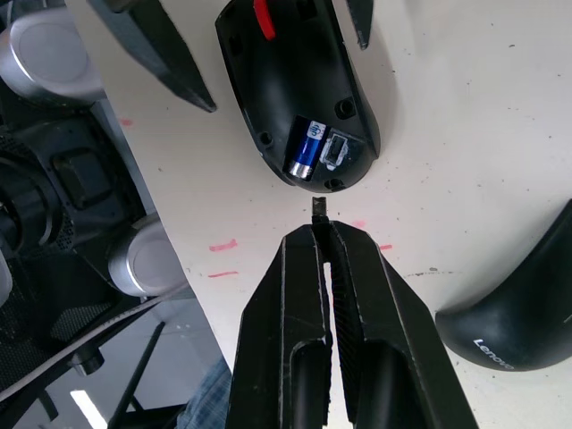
The camera sees the battery near (308, 147) at a depth of 0.16 m.
Measured point to point, the receiver near (321, 208) and the battery near (308, 147) are 0.06 m apart.
The surface at (224, 322) lies at a distance from the surface at (479, 169) of about 0.20 m.
